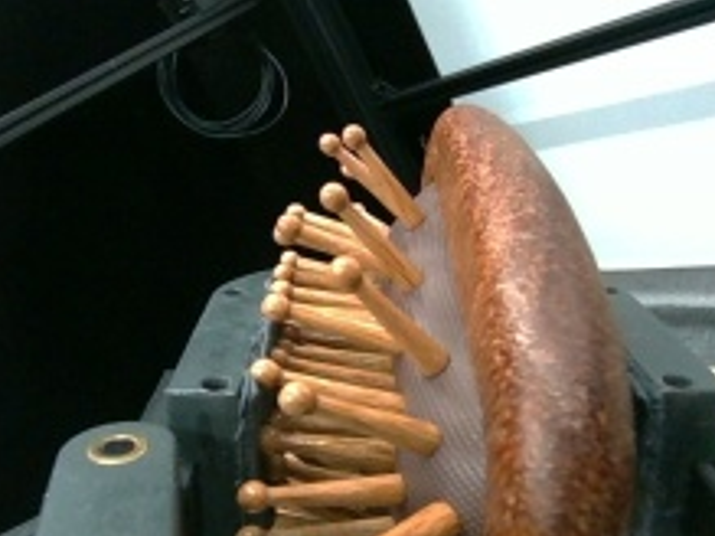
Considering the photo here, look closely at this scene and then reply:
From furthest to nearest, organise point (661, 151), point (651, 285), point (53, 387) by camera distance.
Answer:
1. point (651, 285)
2. point (661, 151)
3. point (53, 387)

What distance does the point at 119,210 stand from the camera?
132.5cm

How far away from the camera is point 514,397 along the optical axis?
0.216 ft

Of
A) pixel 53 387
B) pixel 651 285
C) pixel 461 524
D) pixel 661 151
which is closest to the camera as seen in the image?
pixel 461 524

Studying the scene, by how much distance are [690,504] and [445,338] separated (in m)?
0.033

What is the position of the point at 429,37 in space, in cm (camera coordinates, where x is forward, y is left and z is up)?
(163.4, -16.4, 52.6)

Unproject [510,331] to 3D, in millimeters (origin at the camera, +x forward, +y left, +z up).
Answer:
(69, -15, -6)

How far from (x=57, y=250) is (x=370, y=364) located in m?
1.274

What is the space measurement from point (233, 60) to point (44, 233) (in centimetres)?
53.2

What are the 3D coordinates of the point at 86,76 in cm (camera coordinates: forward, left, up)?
(123.2, 47.1, 33.2)

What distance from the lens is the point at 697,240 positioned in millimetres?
1516

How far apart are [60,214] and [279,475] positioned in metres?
1.285

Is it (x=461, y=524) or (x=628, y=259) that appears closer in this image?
(x=461, y=524)

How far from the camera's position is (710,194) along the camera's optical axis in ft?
4.721

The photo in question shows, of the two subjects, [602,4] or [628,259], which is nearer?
[602,4]

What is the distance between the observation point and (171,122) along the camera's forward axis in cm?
139.6

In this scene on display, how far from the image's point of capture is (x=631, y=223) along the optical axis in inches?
62.96

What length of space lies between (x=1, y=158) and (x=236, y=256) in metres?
0.485

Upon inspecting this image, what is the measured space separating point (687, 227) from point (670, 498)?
1584mm

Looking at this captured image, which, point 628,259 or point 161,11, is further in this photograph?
point 628,259

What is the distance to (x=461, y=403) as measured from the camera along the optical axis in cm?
8.2

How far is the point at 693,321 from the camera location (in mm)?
1520

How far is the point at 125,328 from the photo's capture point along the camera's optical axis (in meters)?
1.335
